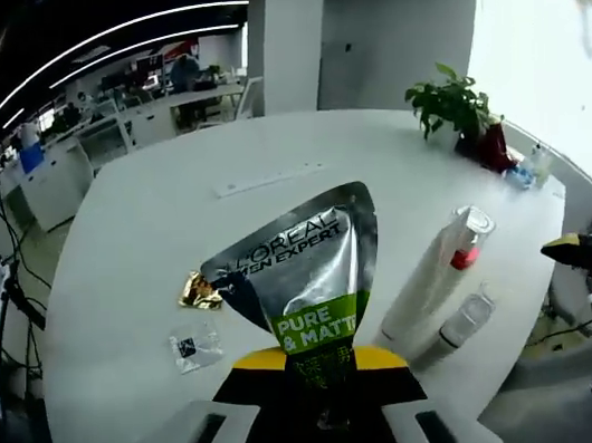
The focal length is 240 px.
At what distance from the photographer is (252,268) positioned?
0.103 metres

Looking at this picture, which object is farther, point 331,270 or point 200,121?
point 200,121

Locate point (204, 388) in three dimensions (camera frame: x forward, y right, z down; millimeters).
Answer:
(200, -107, 182)

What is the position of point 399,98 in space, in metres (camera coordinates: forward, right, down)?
(2.347, 1.182, -1.489)

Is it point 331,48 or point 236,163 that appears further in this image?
point 331,48

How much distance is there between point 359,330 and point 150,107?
2723mm

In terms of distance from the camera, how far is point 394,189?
514 mm

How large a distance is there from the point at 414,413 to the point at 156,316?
1.080 feet

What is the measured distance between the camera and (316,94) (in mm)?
2766

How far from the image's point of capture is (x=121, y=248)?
1.224ft

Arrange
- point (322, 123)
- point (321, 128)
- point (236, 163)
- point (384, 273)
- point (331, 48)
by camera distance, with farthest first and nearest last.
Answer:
point (331, 48), point (322, 123), point (321, 128), point (236, 163), point (384, 273)

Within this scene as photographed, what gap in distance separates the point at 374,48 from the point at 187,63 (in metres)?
2.890

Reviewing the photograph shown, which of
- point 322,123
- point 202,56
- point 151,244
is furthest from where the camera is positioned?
point 202,56

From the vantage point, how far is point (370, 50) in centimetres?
232.2

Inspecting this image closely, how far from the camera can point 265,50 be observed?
2.122 metres

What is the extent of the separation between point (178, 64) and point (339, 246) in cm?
436.4

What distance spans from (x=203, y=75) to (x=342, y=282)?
13.208 ft

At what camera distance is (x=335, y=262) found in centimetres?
10.4

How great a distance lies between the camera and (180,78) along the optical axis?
293.2cm

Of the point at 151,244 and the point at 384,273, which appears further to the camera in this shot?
the point at 151,244

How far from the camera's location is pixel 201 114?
3.089 meters

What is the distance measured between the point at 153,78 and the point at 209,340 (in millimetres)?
4903

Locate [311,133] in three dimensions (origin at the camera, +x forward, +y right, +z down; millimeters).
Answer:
(816, 50, -320)
